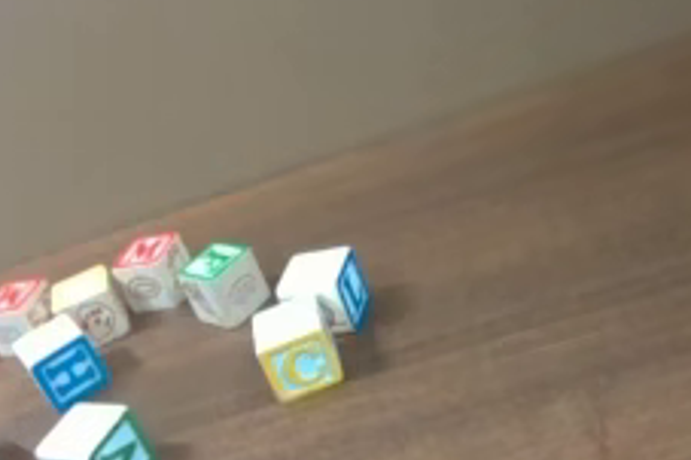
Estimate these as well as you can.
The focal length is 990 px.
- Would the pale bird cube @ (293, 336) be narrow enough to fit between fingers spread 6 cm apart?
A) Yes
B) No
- A
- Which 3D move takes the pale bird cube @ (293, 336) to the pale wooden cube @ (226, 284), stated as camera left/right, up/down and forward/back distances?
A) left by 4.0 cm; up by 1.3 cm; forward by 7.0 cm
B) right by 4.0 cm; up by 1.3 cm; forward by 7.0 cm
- A
